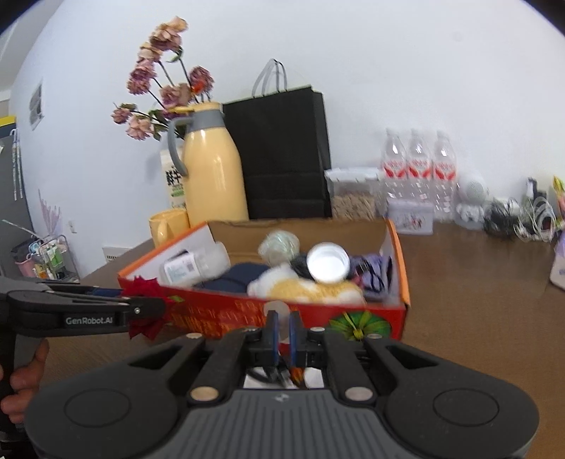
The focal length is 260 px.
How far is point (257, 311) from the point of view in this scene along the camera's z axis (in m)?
0.23

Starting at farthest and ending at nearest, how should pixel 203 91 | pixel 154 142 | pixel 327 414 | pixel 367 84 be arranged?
1. pixel 154 142
2. pixel 367 84
3. pixel 203 91
4. pixel 327 414

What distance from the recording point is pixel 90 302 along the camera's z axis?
0.402 feet

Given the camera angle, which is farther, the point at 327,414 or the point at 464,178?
the point at 464,178

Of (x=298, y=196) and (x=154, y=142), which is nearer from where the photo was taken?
(x=298, y=196)

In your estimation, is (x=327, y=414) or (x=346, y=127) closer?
(x=327, y=414)

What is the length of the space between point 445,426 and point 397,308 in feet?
0.51

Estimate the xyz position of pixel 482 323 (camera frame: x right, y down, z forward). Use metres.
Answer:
(0.231, 0.080, 0.232)

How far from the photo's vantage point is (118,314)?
0.14 metres

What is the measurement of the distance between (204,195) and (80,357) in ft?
1.27

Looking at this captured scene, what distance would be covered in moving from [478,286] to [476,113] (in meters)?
0.46

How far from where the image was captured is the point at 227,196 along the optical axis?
0.54 m

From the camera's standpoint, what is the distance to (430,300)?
293 mm

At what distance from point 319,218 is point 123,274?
42.9 centimetres

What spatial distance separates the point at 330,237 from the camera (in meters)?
0.41

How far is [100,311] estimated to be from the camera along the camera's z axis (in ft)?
0.41

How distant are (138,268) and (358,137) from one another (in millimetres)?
563

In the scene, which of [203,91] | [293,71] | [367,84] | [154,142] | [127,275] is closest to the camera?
[127,275]

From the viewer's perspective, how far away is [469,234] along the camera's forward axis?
1.566 ft

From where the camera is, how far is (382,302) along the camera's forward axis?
0.27m

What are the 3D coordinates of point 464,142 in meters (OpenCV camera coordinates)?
(0.444, -0.277, 0.487)

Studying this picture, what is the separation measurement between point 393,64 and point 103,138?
1.17 meters

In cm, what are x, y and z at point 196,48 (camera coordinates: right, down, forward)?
(-27.6, -65.6, 61.0)
